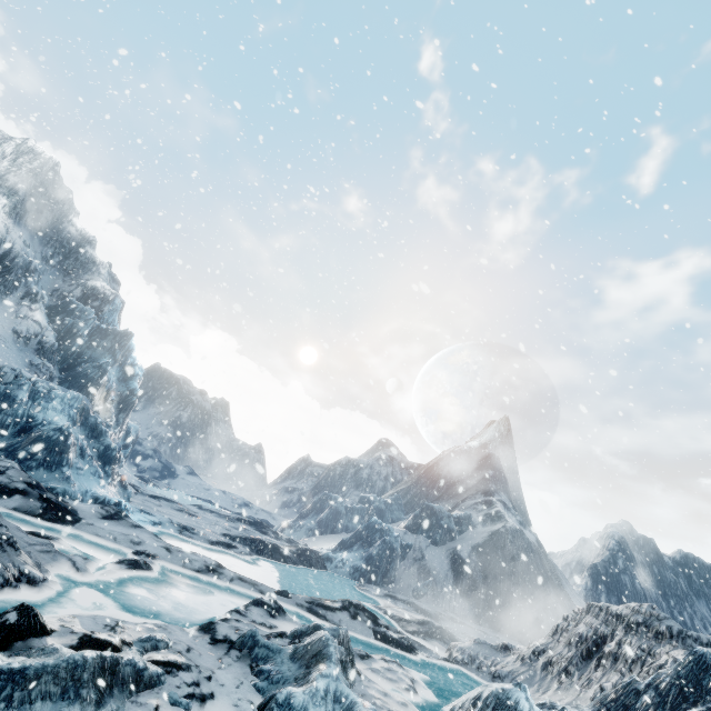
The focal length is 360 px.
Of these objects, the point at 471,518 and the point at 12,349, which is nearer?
the point at 12,349

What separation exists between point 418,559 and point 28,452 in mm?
35360

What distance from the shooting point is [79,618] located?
294 inches

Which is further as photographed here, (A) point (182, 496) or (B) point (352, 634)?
(A) point (182, 496)

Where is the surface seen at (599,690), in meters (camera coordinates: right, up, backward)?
(9.39, -12.90, -13.69)

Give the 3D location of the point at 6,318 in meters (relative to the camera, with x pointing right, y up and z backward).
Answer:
(-29.50, 3.14, -30.02)

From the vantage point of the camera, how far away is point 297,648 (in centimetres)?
862

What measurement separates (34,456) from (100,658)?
17.7 m

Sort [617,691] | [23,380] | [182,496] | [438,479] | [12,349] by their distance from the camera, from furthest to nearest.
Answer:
[438,479], [182,496], [12,349], [23,380], [617,691]

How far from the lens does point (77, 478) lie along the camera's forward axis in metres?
19.7

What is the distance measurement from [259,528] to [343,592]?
14.5 meters

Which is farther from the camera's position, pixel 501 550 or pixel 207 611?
pixel 501 550

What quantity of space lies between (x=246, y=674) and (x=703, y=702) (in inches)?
493

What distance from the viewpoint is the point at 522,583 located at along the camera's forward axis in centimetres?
3597

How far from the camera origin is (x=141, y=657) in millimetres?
6586

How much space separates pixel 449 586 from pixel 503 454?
36.1 meters

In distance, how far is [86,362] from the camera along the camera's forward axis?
118 ft

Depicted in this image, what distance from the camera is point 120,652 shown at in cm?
643

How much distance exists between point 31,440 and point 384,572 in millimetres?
31061

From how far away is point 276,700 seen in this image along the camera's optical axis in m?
6.79

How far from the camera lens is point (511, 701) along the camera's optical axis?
9.45m

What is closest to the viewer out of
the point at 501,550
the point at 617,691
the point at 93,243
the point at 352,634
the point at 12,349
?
the point at 617,691

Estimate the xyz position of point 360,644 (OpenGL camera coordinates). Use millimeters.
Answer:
(203, -11753, -14438)
